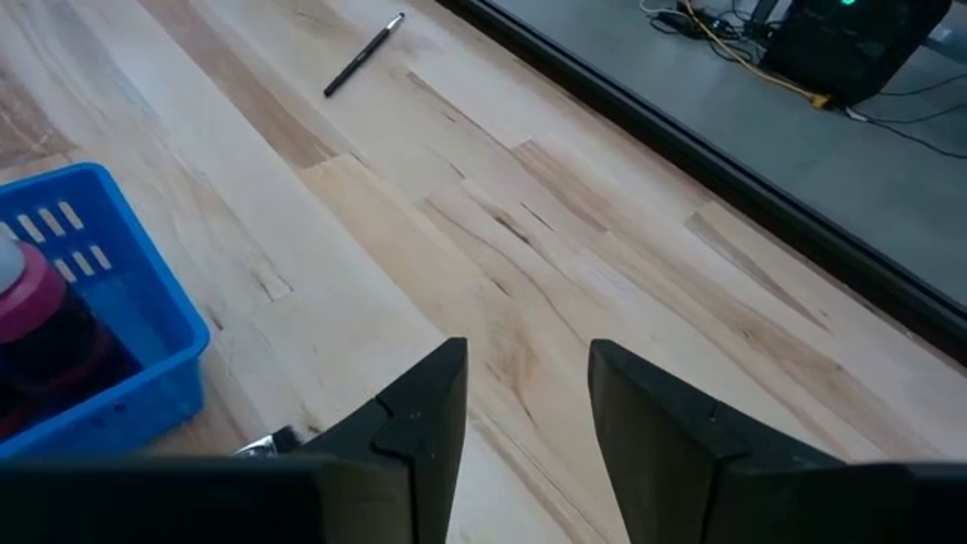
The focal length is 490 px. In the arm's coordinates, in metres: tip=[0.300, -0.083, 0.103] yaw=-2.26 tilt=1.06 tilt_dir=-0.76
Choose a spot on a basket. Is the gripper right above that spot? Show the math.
Basket: at (65, 210)
Spot straight below the gripper: (473, 505)
Gap right in the image ≈ -0.185 m
Gap up in the image ≈ 0.100 m
Image right, in the arm's axes = (cos(yaw), sin(yaw)) = (cos(-2.26), sin(-2.26)) = (-0.636, -0.772)
Image up, in the arm's axes = (-sin(yaw), cos(yaw)) = (0.772, -0.636)
Move = gap right × image right + gap up × image up = -0.185 × (-0.636, -0.772) + 0.100 × (0.772, -0.636) = (0.195, 0.079) m
Goal = tip + move = (0.300, -0.083) + (0.195, 0.079) = (0.495, -0.004) m
Distance to move = √(0.195² + 0.079²) = 0.210 m
Lined up (within 0.02 m)? 0.210 ≥ 0.02, so no
